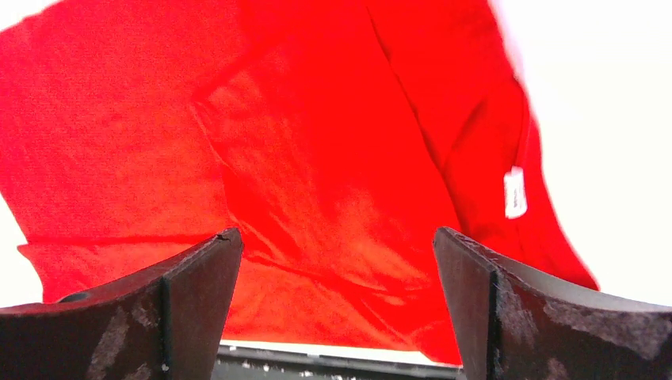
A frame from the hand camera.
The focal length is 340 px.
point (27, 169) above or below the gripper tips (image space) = Above.
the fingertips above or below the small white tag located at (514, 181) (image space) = Below.
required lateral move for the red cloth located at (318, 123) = Left.
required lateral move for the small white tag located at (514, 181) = Right.
